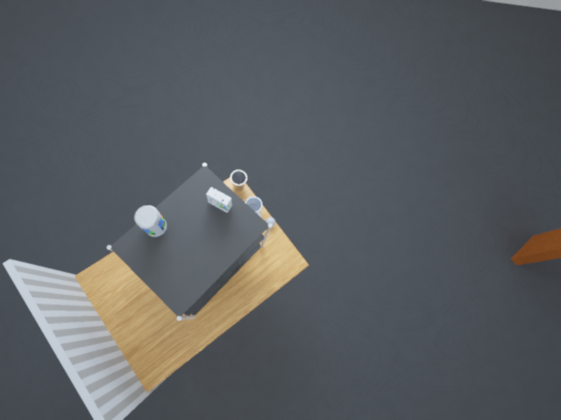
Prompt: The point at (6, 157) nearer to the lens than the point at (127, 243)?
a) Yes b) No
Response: b)

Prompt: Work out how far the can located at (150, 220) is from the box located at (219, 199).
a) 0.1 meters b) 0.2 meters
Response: b)

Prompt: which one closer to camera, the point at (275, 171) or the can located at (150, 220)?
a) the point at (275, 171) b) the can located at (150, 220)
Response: b)

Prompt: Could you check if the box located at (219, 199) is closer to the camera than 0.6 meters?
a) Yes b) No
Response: b)

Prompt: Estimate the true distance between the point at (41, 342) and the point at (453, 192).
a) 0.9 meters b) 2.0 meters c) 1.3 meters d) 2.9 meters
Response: d)

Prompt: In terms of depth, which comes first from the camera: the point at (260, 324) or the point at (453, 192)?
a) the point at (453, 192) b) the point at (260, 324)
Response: b)

